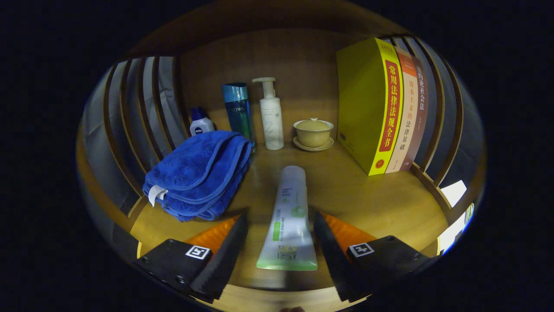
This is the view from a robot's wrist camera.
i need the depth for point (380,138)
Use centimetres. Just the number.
17.0
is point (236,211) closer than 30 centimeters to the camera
yes
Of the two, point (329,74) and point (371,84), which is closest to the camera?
point (371,84)
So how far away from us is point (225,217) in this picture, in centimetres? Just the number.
16.4
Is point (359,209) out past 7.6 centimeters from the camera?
yes
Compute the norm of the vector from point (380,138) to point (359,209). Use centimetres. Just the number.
12.4
